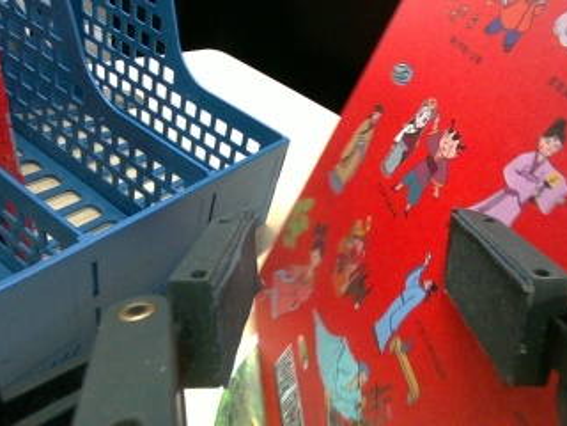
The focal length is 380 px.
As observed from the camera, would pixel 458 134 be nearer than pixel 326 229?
Yes

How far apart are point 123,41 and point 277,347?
299mm

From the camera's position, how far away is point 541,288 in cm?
6.1

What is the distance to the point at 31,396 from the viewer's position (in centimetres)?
6.8

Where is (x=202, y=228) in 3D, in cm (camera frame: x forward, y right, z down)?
(25.5, -5.2, 1.0)

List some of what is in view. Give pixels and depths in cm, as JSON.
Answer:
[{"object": "blue rack", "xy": [100, 267], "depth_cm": 19.1}, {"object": "red cover", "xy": [507, 160], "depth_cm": 11.7}]

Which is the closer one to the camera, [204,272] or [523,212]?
[204,272]

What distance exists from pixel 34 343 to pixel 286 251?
0.429 feet

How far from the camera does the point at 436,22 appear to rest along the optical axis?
16.6cm

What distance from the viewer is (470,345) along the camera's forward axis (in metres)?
0.106

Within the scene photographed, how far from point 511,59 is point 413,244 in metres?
0.073

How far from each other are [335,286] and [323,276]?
0.53 inches

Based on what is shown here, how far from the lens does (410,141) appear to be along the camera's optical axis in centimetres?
16.1

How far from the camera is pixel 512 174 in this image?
114mm

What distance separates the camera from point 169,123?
1.177ft

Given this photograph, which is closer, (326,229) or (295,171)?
(326,229)

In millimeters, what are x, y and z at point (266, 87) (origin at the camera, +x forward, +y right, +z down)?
(589, -24, -191)

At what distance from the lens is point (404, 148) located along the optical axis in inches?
6.40
